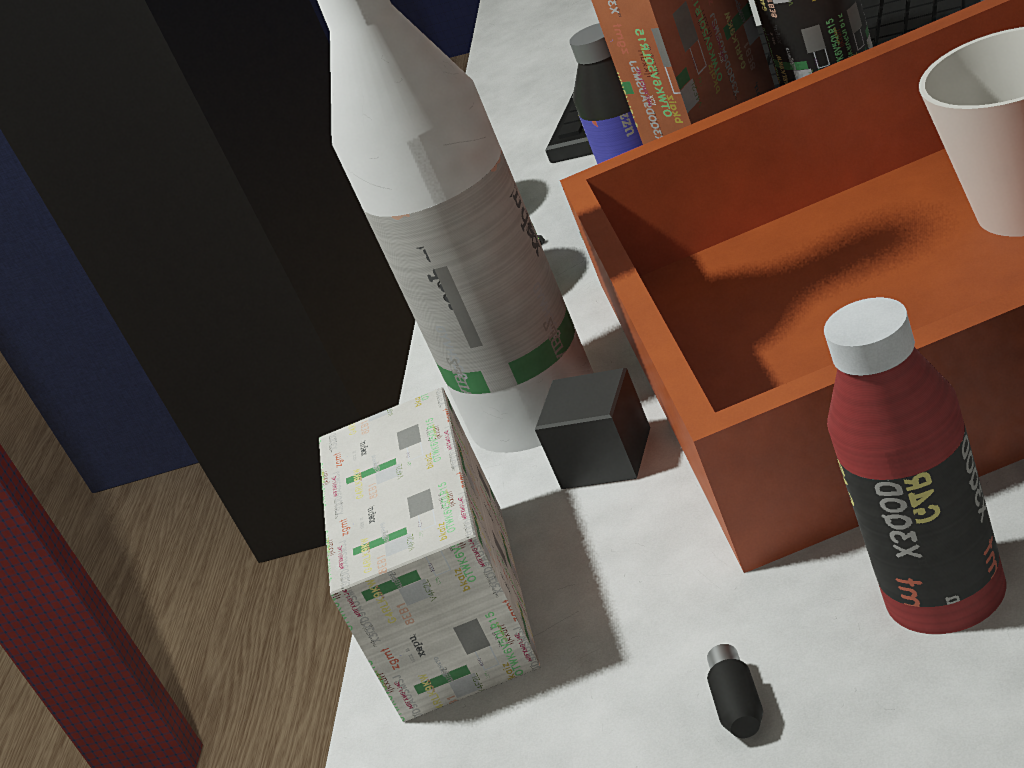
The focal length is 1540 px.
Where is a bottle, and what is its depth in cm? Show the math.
Location: (910, 473)
Endpoints: (846, 485), (970, 446)
Span in pixels = √((970 − 846)² + (485 − 446)²) = 130 px
Actual span ≈ 4.7 cm
Distance from the camera = focal length × actual span ÷ span in pixels = 1540 × 4.7 ÷ 130 = 55.7 cm
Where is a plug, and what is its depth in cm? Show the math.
Location: (733, 692)
Endpoints: (712, 697), (753, 684)
Span in pixels = √((753 − 712)² + (697 − 684)²) = 43 px
Actual span ≈ 1.7 cm
Distance from the camera = focal length × actual span ÷ span in pixels = 1540 × 1.7 ÷ 43 = 60.9 cm
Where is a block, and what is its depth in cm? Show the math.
Location: (593, 429)
Endpoints: (584, 375), (601, 483)
Span in pixels = √((601 − 584)² + (483 − 375)²) = 109 px
Actual span ≈ 5.5 cm
Distance from the camera = focal length × actual span ÷ span in pixels = 1540 × 5.5 ÷ 109 = 77.7 cm
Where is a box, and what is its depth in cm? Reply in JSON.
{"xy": [422, 557], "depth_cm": 63.7}
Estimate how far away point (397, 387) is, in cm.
258.3
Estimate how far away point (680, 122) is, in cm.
91.9
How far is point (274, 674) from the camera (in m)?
2.287
